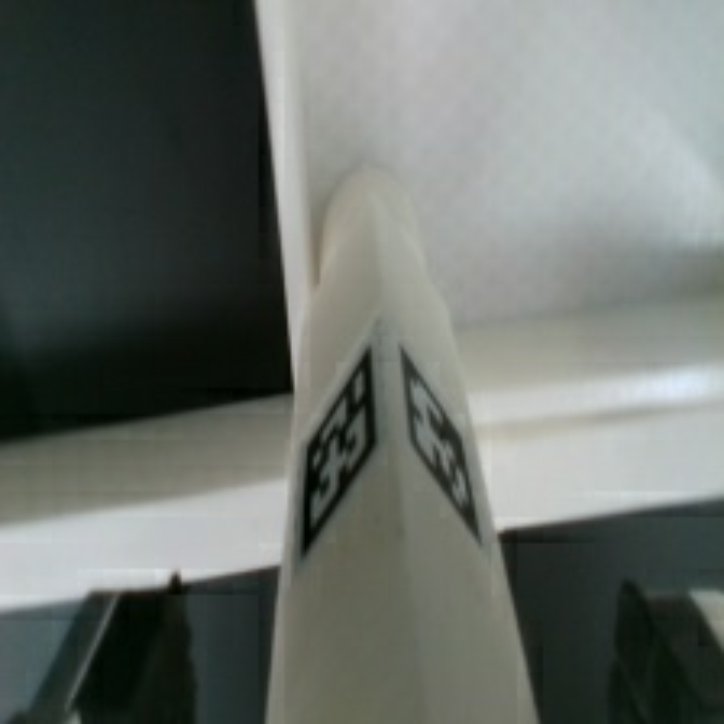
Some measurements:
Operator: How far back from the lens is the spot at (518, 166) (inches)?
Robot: Depth: 6.6 in.
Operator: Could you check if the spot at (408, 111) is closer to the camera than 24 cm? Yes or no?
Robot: yes
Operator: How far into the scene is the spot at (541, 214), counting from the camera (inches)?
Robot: Close to 6.8 in.
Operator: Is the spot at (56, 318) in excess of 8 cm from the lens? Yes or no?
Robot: yes
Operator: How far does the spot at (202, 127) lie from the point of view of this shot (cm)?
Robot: 16.0 cm or so.
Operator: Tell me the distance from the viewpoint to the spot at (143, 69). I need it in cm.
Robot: 15.5 cm or so.
